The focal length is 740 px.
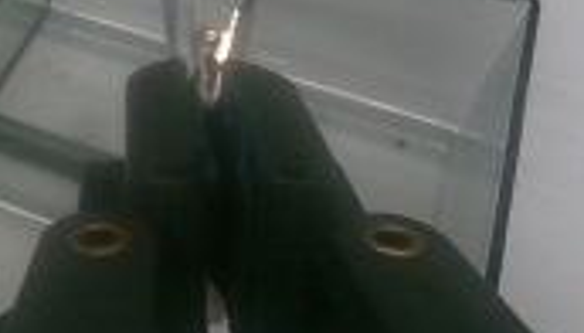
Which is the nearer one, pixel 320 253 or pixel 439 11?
pixel 320 253

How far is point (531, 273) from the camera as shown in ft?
0.607

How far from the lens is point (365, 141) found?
0.192m

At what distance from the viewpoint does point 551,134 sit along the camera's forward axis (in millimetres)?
207

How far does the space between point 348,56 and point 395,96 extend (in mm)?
16

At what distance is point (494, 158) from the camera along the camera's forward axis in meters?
0.156

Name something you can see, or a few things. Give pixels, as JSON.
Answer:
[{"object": "small metal clip", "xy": [208, 42]}]

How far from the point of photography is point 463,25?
18.0cm

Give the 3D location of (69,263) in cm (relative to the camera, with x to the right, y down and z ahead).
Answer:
(-2.1, 0.9, 6.8)

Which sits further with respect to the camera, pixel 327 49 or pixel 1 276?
pixel 327 49

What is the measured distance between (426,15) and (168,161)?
0.114 m

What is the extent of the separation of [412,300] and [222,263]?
1.07 inches

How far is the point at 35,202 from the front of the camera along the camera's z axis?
0.170 metres

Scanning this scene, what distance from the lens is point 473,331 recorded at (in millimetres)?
65

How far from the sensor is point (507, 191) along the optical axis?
0.142 meters

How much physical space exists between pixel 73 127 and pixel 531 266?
0.114 metres

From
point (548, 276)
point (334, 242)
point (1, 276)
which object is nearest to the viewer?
point (334, 242)

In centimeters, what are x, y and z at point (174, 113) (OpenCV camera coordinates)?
(-1.5, -0.7, 9.2)
